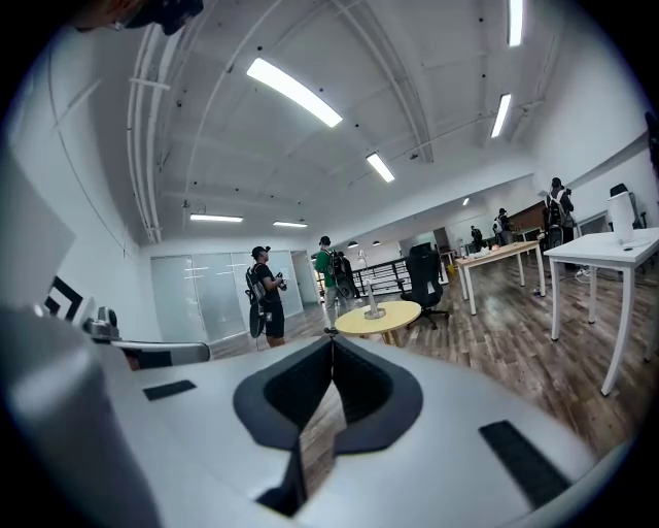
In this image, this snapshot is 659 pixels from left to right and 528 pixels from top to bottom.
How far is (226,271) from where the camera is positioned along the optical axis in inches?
157.61

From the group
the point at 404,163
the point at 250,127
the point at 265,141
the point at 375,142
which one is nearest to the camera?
the point at 250,127

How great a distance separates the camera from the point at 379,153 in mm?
3269

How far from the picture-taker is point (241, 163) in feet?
9.181

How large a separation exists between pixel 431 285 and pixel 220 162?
445.1 cm

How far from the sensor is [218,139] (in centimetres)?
203.2

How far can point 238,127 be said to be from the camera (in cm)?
195.8

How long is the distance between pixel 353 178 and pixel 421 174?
1961 mm

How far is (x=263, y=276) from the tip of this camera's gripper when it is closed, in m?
2.047

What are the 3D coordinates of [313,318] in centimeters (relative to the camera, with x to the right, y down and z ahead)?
(-46.9, 160.6, 413.5)

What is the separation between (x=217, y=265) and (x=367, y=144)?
4980mm

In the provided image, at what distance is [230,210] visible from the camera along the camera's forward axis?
4.105 meters

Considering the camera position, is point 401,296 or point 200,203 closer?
point 401,296

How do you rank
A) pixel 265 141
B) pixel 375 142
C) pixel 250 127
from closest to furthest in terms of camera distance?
pixel 250 127, pixel 265 141, pixel 375 142

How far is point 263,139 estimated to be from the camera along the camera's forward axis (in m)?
2.402

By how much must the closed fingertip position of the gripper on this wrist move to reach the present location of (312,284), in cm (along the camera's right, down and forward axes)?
(-72.5, 92.3, 614.4)

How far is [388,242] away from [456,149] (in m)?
4.142

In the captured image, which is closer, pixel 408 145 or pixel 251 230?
pixel 408 145

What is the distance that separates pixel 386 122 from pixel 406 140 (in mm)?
813

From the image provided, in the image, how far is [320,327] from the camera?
127.60 inches

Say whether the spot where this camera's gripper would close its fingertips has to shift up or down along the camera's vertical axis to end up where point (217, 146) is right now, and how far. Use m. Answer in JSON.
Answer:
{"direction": "up", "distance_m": 2.210}

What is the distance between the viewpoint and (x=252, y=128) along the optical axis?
2.083 metres

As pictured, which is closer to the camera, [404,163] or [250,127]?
[250,127]

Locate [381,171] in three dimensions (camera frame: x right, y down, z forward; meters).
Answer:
(1.035, -1.794, 2.821)

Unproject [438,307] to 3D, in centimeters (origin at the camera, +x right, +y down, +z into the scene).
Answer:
(193.1, 85.5, 239.7)

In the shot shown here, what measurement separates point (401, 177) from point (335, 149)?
7.195 feet

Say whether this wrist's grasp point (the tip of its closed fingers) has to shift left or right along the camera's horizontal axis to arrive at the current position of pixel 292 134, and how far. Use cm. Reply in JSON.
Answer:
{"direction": "left", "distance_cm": 71.1}
